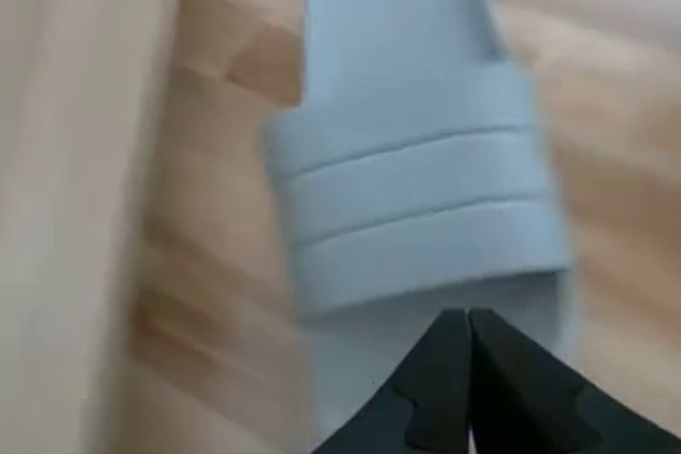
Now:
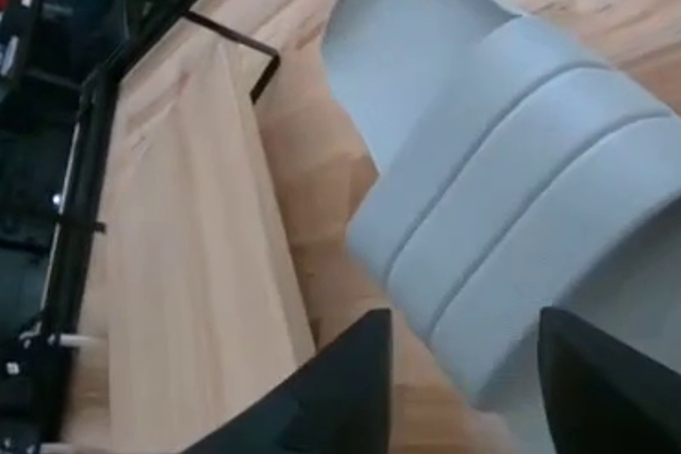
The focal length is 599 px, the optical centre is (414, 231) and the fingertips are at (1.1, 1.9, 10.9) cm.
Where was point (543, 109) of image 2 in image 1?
[493, 151]
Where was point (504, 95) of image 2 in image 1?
[470, 120]
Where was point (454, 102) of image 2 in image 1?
[427, 95]
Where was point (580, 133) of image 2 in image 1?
[510, 187]
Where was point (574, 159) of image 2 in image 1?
[491, 202]
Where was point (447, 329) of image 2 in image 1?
[323, 254]
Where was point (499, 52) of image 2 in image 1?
[485, 85]
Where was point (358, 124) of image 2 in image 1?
[313, 22]
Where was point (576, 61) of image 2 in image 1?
[536, 129]
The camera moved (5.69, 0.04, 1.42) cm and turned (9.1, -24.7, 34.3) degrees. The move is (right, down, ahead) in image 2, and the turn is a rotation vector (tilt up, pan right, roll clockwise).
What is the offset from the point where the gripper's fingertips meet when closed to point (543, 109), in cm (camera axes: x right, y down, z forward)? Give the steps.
Match in image 1: (493, 151)
Lens distortion: small
With the camera's turn undone = (493, 151) rotated by (-9.1, 24.7, -34.3) degrees = (728, 121)
Disparity in x = 728 - 543 = 185 px
Pixels from centre = 728 - 414 = 314 px
Depth = (focal length · move right - pixels from centre · move ahead) / disparity = (599 · 5.69 - 314 · 1.42) / 185 = (3408.31 - 445.88) / 185 = 2962.43 / 185 = 16.0 cm
Right of the camera = (x - centre x) · depth / focal length = (543 - 414) · 16.0 / 599 = 3.4 cm
Down from the camera = (y - centre y) · depth / focal length = (109 - 231) · 16.0 / 599 = -3.3 cm
Offset = (right, down, depth) - fingertips = (3.4, -3.3, 16.0) - (1.1, 1.9, 10.9) = (2.3, -5.2, 5.1) cm
Between the fingers? no
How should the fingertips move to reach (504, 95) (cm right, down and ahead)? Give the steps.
Match in image 1: (470, 120)
Lens distortion: small
With the camera's turn undone = (470, 120) rotated by (-9.1, 24.7, -34.3) degrees = (683, 111)
Disparity in x = 683 - 504 = 179 px
Pixels from centre = 683 - 414 = 269 px
Depth = (focal length · move right - pixels from centre · move ahead) / disparity = (599 · 5.69 - 269 · 1.42) / 179 = (3408.31 - 381.98) / 179 = 3026.33 / 179 = 16.9 cm
Right of the camera = (x - centre x) · depth / focal length = (504 - 414) · 16.9 / 599 = 2.5 cm
Down from the camera = (y - centre y) · depth / focal length = (95 - 231) · 16.9 / 599 = -3.8 cm
Offset = (right, down, depth) - fingertips = (2.5, -3.8, 16.9) - (1.1, 1.9, 10.9) = (1.4, -5.7, 6.0) cm
Between the fingers? no
